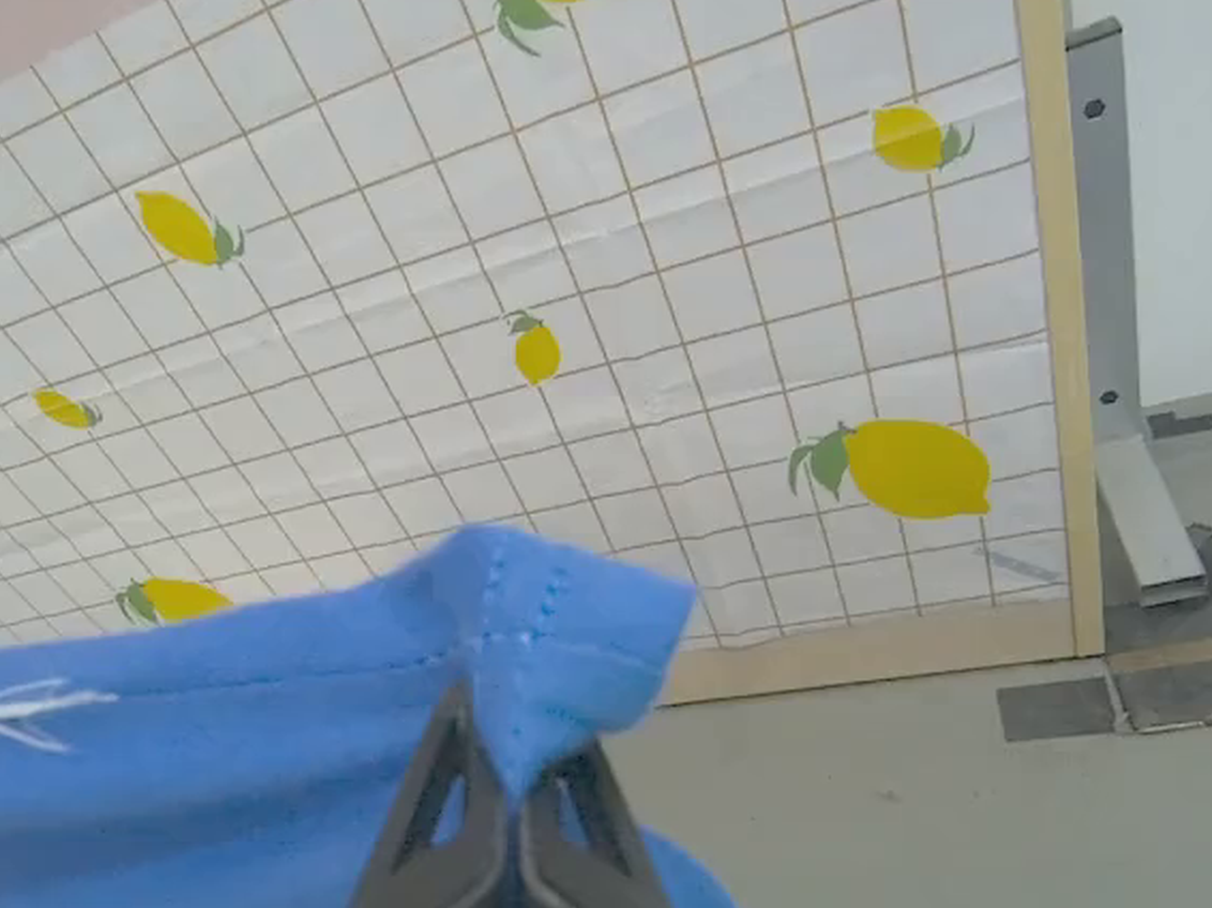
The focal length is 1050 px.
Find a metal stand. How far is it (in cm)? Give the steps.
Pixel: (1144, 519)
Edge pixels: (1072, 33), (1166, 601)
Size in the image = √((1166 − 1072)² + (601 − 33)²) = 576 px
True size ≈ 36.3 cm
Depth = focal length × true size ÷ size in the image = 1050 × 36.3 ÷ 576 = 66.2 cm
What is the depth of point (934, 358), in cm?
61.3
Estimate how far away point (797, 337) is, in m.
0.622
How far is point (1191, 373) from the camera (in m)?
0.773
